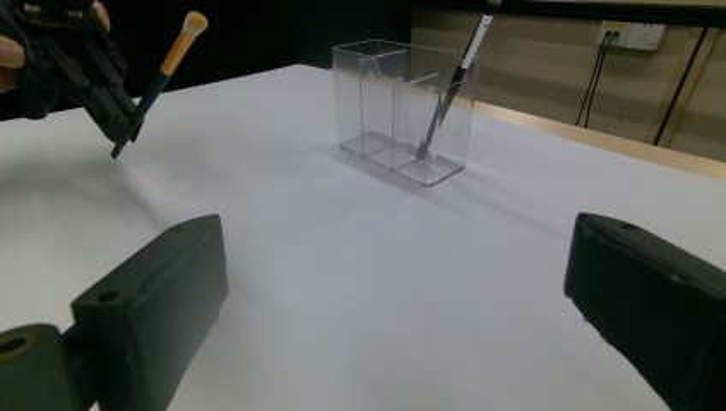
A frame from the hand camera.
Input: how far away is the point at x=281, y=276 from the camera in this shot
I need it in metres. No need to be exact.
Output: 0.23 m.
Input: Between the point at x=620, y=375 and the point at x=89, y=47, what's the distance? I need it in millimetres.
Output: 408 mm.
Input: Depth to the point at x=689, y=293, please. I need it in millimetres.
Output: 60 mm.
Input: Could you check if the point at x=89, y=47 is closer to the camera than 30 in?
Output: Yep.
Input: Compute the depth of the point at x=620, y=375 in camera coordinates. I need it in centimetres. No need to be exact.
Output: 17 cm.
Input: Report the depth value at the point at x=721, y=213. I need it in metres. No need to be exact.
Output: 0.28 m.
